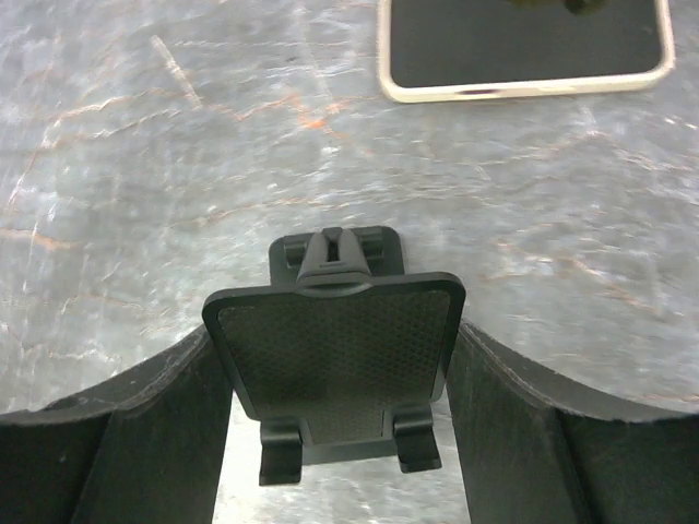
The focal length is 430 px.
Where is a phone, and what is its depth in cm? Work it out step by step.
Position in the image: (445, 49)
Edge pixels: (379, 51), (674, 51)
Size in the image = 674 - 379 = 295 px
Physical size ~ 15.4 cm
Distance from the camera = focal length * physical size / size in the image = 430 * 15.4 / 295 = 22.4 cm
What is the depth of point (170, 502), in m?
0.09
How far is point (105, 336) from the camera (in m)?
0.25
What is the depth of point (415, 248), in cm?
23.1
